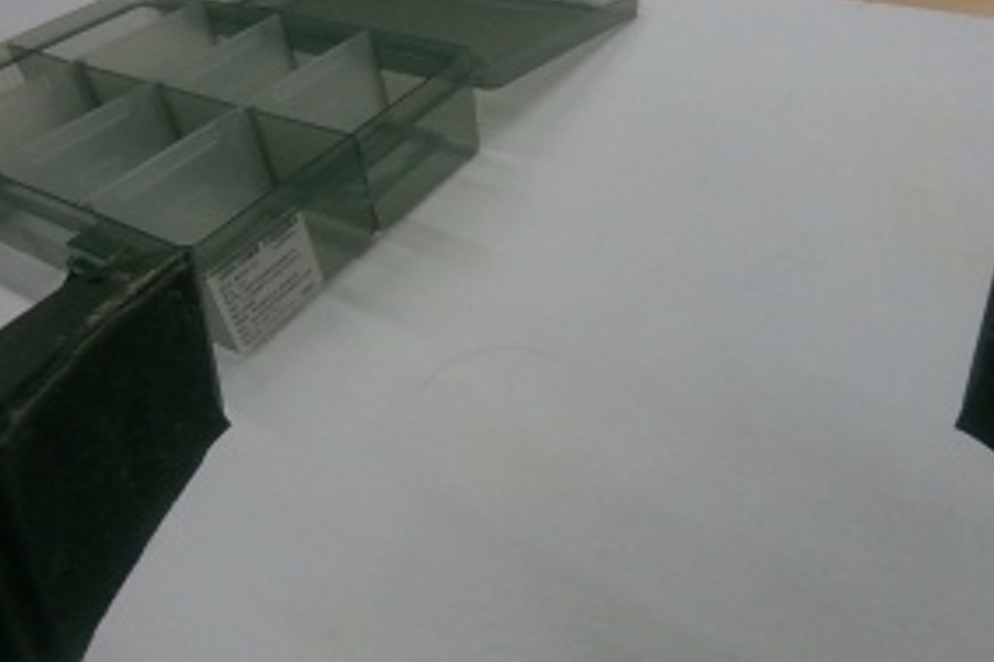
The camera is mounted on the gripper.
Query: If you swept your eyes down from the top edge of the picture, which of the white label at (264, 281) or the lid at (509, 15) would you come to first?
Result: the lid
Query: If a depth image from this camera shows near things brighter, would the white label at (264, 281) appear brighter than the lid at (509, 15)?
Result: yes
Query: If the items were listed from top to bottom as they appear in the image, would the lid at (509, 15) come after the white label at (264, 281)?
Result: no
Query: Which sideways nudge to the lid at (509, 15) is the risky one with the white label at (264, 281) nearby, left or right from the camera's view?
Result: left
